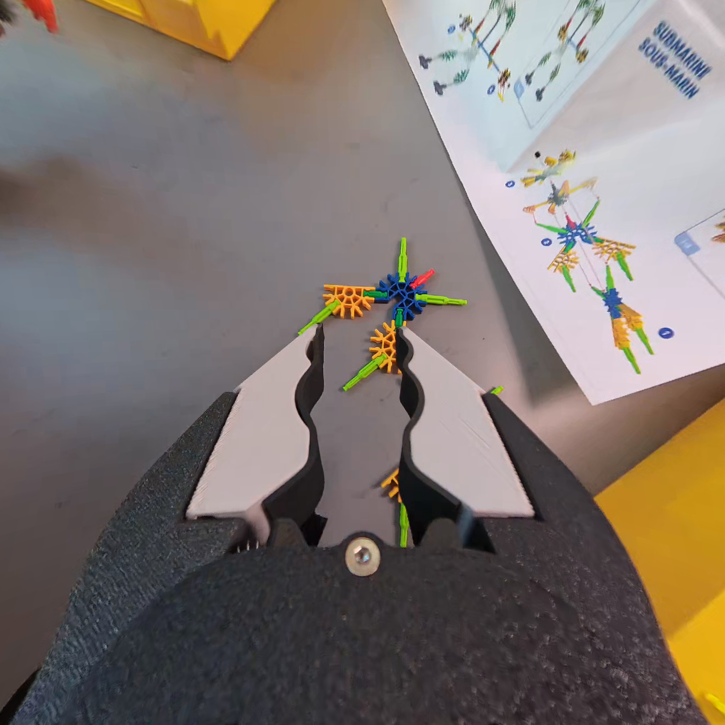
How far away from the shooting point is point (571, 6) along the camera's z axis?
188 mm

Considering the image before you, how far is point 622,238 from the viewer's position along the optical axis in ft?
0.639

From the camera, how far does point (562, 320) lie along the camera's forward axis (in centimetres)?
19.5

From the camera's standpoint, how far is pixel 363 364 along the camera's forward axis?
0.216 m

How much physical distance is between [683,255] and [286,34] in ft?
1.191

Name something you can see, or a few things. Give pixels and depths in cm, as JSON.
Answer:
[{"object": "sheet", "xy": [588, 157], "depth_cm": 20.5}]

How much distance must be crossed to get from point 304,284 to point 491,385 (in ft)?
0.503

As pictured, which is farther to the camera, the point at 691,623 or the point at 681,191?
the point at 681,191

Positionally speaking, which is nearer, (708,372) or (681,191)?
(681,191)

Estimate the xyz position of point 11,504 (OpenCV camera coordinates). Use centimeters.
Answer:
(-23.1, 9.3, 20.0)

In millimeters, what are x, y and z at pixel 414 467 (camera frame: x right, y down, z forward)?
(12, 25, 72)

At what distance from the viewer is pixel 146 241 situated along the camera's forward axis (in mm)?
238

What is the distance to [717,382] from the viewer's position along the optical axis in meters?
0.206

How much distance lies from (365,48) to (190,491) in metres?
0.374

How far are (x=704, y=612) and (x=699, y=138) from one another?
0.230m

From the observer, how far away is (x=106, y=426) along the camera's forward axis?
0.210m

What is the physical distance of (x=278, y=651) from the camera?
4.2 cm

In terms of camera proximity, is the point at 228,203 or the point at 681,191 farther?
the point at 228,203
